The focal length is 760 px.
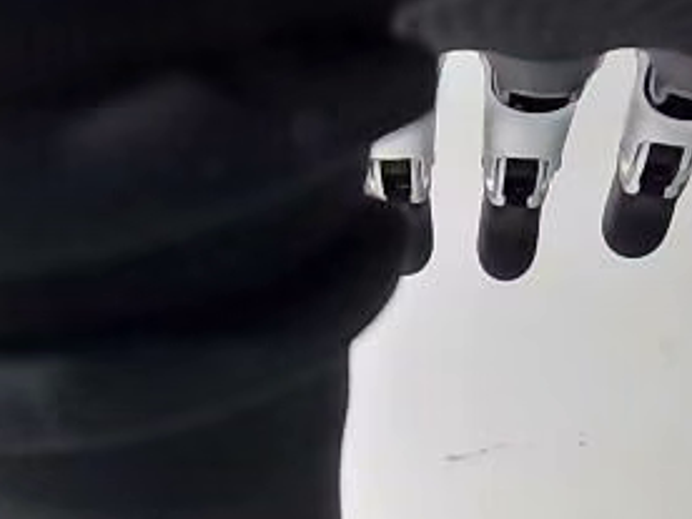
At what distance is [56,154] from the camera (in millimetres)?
60

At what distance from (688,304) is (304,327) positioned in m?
0.546

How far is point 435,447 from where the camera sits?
0.553m

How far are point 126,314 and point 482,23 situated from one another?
0.164 feet

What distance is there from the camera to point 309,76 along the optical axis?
0.067m

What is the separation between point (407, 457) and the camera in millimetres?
553

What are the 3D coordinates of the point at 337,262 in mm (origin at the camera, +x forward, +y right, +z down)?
(77, -1, 0)

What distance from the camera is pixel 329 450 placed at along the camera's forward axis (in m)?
0.084

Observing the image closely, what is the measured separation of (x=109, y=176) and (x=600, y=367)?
1.780 feet

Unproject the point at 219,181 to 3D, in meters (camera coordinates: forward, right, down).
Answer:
(0.065, -0.010, -0.006)

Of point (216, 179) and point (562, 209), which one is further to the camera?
point (562, 209)

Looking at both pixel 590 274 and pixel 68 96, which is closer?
pixel 68 96

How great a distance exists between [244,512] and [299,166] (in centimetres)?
3.7

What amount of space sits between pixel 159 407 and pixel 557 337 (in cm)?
51.7

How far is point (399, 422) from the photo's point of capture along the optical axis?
55.3 centimetres

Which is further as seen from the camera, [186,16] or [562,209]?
[562,209]

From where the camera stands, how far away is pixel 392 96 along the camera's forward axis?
7.5 cm

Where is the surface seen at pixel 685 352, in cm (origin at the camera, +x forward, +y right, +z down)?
(55.3, 25.7, 7.0)

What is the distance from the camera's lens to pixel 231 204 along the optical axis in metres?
0.067

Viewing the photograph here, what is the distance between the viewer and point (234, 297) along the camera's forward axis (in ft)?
0.234
